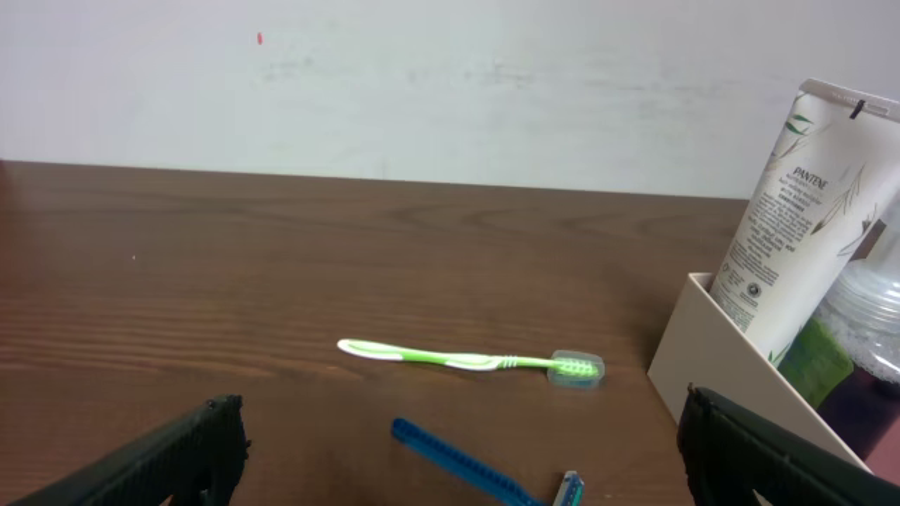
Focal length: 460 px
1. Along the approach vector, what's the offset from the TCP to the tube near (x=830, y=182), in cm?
Close to 13.7 cm.
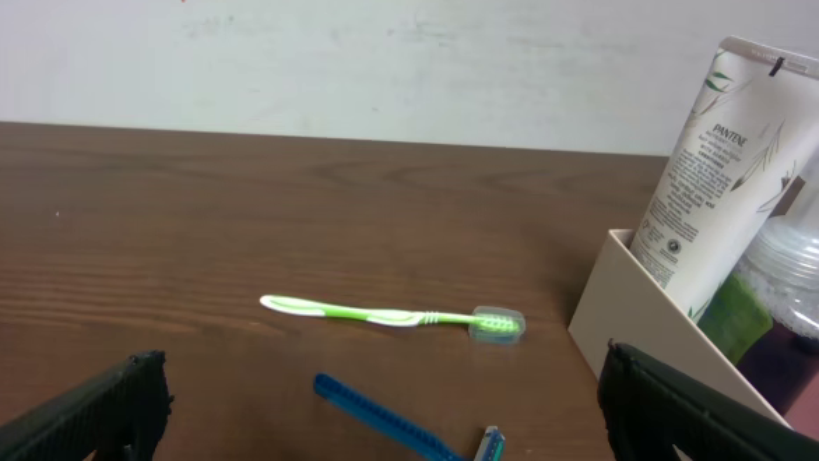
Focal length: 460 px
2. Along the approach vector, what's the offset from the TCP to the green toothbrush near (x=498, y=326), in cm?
Close to 17.6 cm.
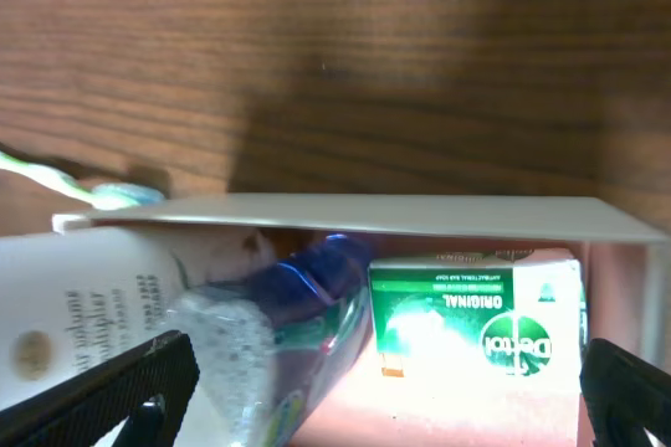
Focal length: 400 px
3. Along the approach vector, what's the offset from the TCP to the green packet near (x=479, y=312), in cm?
Close to 5.8 cm.
